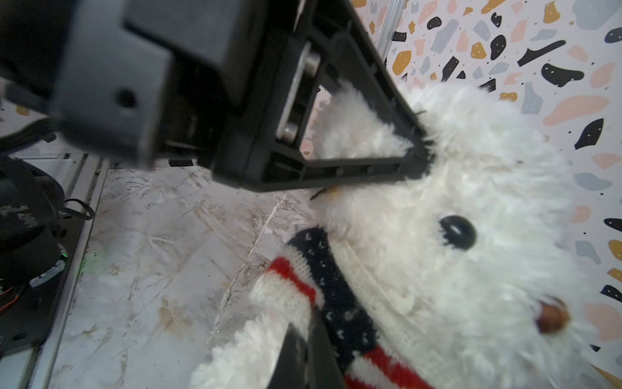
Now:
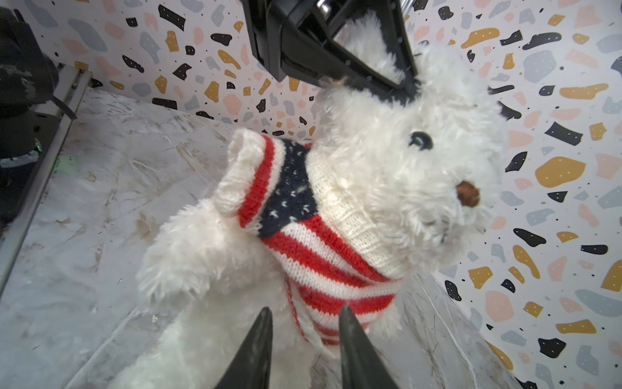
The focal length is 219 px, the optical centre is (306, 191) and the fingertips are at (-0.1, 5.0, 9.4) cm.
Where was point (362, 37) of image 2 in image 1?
[344, 120]
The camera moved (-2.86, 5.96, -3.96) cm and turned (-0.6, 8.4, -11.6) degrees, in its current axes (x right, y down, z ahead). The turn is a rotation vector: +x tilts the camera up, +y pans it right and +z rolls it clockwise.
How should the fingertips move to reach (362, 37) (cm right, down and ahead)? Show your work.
In image 1: (344, 120)
Lens distortion: small
Corrected for the turn = (344, 120) rotated by (0.6, -8.4, 11.6) degrees = (325, 125)
Disparity in y = 125 − 37 = 88 px
Pixels from centre = 125 − 191 = -66 px
Depth = (focal length × move down − pixels from centre × move ahead) / disparity = (219 × 5.96 − (-66) × (-3.96)) / 88 = (1305.24 − 261.36) / 88 = 1043.88 / 88 = 11.9 cm
Right of the camera ≈ 3.1 cm
Down from the camera ≈ -7.9 cm
From the fingertips = (right, down, depth) − fingertips = (3.1, -7.9, 11.9) − (-0.1, 5.0, 9.4) = (3.2, -12.9, 2.5) cm
Between the fingers? no
